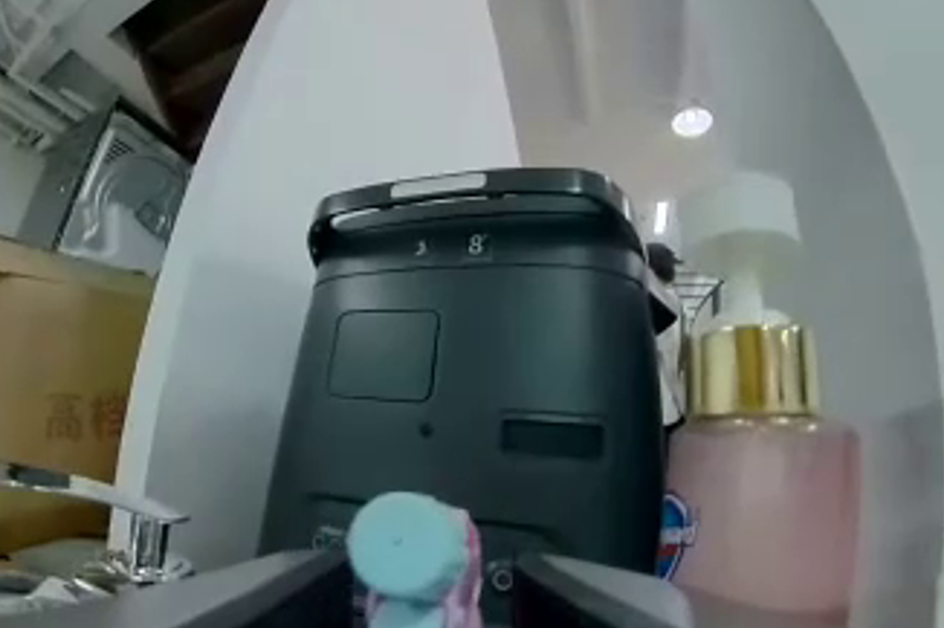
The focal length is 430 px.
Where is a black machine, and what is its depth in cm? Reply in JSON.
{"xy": [476, 366], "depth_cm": 51.6}
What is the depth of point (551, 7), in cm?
412.3
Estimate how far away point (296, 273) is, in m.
0.878
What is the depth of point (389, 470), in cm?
51.8
